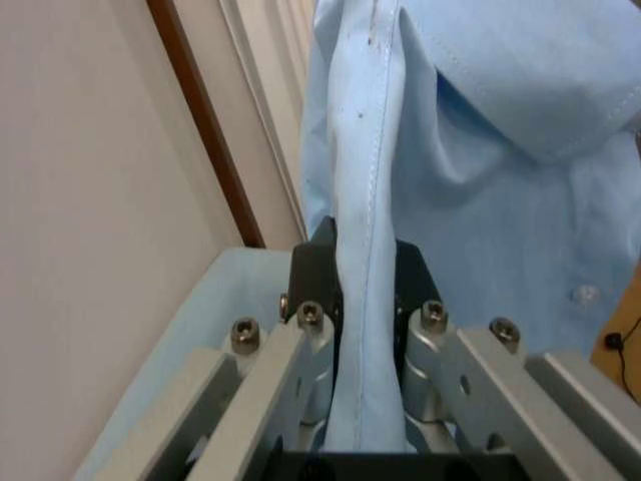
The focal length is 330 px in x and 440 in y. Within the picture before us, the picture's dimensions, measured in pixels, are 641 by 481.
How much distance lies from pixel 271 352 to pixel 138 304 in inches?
23.63

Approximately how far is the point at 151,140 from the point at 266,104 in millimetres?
463

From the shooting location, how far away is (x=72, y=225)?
19.68 inches

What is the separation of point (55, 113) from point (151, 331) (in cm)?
31.0

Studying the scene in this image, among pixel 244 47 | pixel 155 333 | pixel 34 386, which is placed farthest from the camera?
pixel 244 47

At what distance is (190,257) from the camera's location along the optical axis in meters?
0.716

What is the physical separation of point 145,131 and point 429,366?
71.3 cm

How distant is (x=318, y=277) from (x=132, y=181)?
620 mm

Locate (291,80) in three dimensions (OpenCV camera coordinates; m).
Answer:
(-0.091, -0.419, 1.116)

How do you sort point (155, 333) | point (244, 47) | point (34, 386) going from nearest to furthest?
point (34, 386), point (155, 333), point (244, 47)

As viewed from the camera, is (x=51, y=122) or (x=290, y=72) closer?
(x=51, y=122)

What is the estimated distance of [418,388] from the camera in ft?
0.328

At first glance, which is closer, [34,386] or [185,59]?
[34,386]

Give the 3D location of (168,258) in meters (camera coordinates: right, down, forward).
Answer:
(-0.307, 0.024, 0.662)

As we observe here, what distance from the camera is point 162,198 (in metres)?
0.674

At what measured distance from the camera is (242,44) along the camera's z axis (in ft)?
3.249

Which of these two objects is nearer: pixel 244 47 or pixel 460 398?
pixel 460 398

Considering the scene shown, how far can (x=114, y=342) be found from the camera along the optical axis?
534mm

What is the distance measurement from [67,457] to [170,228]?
34.0cm

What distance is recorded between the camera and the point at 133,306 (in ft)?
1.888

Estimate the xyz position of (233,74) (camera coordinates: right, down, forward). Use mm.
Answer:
(-255, -381, 975)

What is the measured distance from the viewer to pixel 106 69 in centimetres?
59.9

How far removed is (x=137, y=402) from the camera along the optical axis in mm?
527
